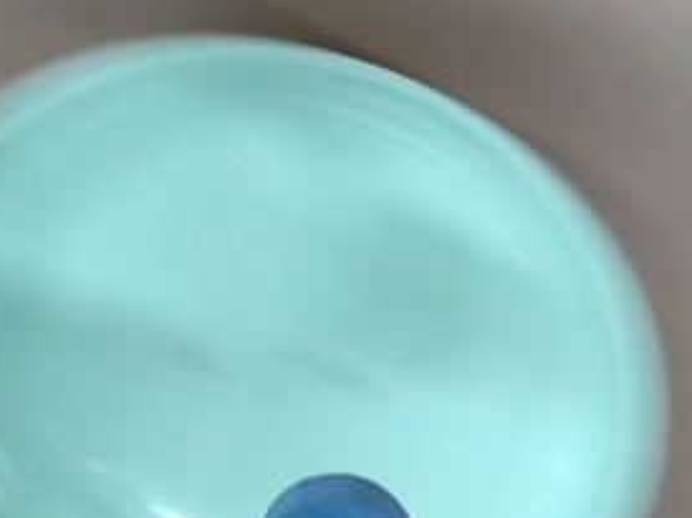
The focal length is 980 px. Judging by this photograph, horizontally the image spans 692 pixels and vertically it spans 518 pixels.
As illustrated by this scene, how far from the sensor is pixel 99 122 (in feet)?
0.775

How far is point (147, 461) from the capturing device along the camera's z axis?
0.283 metres

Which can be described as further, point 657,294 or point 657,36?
point 657,294

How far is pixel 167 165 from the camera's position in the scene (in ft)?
0.808

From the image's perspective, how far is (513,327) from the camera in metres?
0.254

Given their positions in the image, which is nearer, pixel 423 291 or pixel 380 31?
pixel 380 31

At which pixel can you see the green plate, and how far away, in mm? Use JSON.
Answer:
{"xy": [137, 332], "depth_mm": 267}

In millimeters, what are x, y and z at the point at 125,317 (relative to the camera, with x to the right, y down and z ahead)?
(-59, 15, 265)

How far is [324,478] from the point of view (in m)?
0.154

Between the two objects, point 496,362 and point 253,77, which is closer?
point 253,77

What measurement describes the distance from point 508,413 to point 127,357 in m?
0.105

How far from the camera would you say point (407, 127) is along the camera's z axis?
0.232 metres

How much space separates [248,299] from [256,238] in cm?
1.8

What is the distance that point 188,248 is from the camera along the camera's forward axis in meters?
0.256

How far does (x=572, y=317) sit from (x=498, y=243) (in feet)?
0.086

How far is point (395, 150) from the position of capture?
0.238 meters

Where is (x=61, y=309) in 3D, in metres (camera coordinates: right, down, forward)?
(-0.075, 0.013, 0.265)
